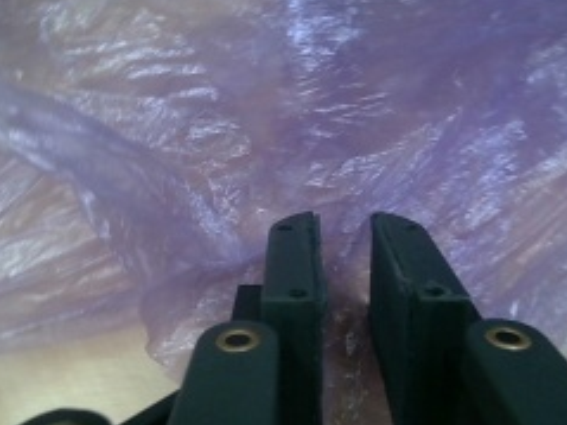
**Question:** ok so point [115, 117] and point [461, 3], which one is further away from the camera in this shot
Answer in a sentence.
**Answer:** Of point [115, 117] and point [461, 3], the one farther from the camera is point [461, 3].

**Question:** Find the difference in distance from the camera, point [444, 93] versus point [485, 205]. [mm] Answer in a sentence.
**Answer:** The depth offset of point [444, 93] relative to point [485, 205] is 24 millimeters.

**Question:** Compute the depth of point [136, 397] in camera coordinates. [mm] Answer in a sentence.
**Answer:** From the viewpoint of this photo, point [136, 397] is 92 millimeters away.

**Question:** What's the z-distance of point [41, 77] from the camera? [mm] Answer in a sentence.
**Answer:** The estimated depth of point [41, 77] from the camera is 142 millimeters.

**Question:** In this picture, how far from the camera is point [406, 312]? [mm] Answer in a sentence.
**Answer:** The camera's distance to point [406, 312] comes out to 71 millimeters.

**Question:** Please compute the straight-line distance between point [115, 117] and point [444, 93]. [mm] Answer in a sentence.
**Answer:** The actual distance between point [115, 117] and point [444, 93] is close to 83 millimeters.

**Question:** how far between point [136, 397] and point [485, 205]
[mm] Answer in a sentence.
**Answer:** Point [485, 205] lies at a distance from point [136, 397] of about 77 millimeters.

